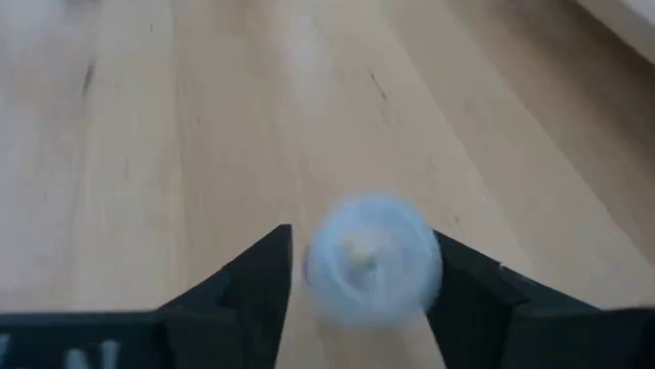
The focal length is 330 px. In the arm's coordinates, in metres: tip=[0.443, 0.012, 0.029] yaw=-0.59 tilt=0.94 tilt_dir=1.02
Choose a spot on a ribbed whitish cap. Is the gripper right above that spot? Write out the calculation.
Ribbed whitish cap: at (374, 252)
Where the gripper would land: (355, 237)
Error right in the image: about 0.004 m
Error up in the image: about -0.012 m
Image right, in the arm's axes = (cos(yaw), sin(yaw)) = (cos(-0.59), sin(-0.59)) = (0.831, -0.556)
Image up, in the arm's axes = (-sin(yaw), cos(yaw)) = (0.556, 0.831)
Move = error right * image right + error up * image up = 0.004 * (0.831, -0.556) + (-0.012) * (0.556, 0.831) = (-0.003, -0.012) m
New position = tip + move = (0.443, 0.012) + (-0.003, -0.012) = (0.440, 0.000) m
Distance to move = sqrt((-0.003)^2 + (-0.012)^2) = 0.012 m
Lined up (within 0.02 m)? 0.012 < 0.02, so yes
